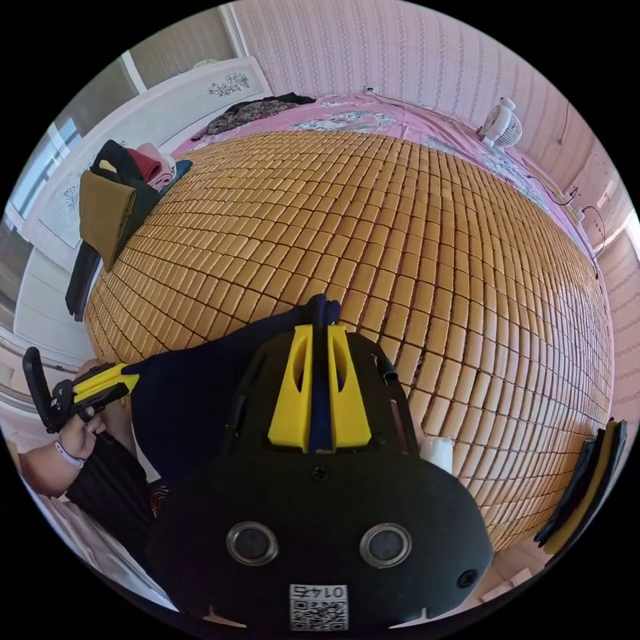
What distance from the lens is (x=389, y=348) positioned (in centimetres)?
17.8

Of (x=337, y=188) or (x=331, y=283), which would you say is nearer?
(x=331, y=283)

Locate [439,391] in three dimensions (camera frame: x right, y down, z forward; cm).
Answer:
(11.8, 6.5, 15.8)

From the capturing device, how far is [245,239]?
0.243m

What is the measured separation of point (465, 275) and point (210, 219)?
1.357 ft

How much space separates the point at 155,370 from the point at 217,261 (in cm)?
17.7

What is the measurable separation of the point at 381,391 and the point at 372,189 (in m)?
0.318

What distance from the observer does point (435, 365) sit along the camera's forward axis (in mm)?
167

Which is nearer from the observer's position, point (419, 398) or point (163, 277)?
point (419, 398)

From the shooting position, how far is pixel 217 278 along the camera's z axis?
22.7cm

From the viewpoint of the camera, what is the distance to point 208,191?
0.307 meters

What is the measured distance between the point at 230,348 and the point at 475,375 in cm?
26.7

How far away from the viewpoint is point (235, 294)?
0.216m

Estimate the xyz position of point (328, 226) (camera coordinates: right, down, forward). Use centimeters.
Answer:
(1.0, -13.8, 23.6)

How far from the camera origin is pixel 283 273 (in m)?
0.218

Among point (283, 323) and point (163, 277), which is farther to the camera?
point (163, 277)

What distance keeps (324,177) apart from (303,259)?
0.195m

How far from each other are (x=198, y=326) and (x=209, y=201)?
27.9 cm

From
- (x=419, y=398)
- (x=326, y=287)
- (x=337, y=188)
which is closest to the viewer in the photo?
(x=419, y=398)

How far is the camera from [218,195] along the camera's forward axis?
296 mm

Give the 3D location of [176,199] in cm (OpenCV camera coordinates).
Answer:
(-37.7, -33.2, 33.0)

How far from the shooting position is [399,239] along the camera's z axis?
0.715 ft

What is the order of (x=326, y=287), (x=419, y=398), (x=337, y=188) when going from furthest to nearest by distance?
(x=337, y=188) → (x=326, y=287) → (x=419, y=398)
